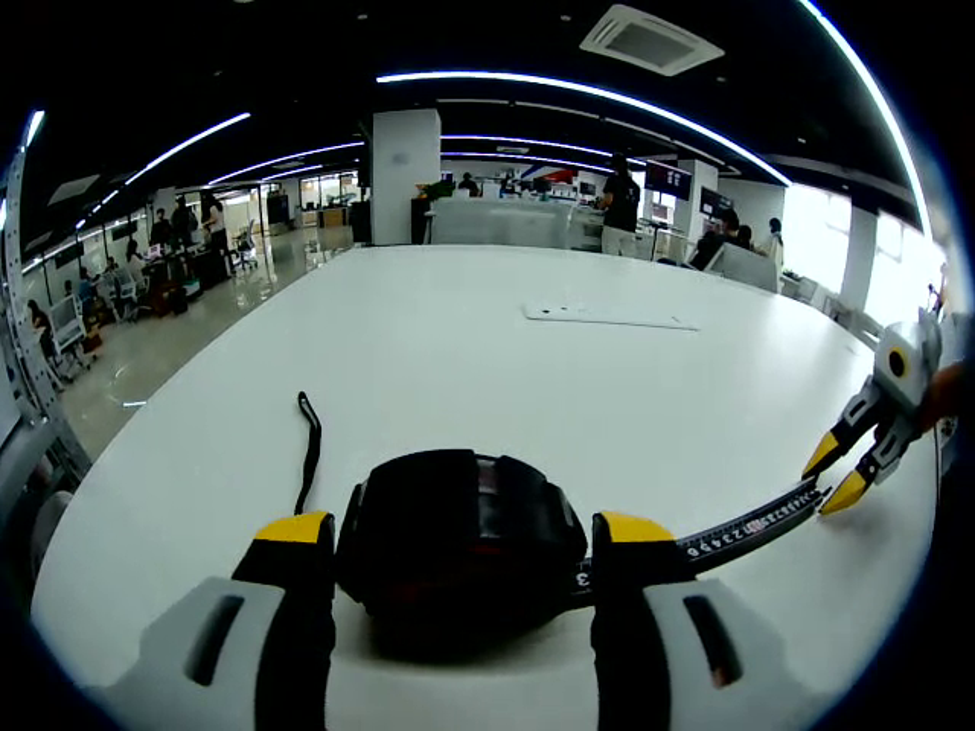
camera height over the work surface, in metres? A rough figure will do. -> 0.16 m
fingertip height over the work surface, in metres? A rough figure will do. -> 0.05 m
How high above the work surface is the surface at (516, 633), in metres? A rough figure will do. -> 0.00 m
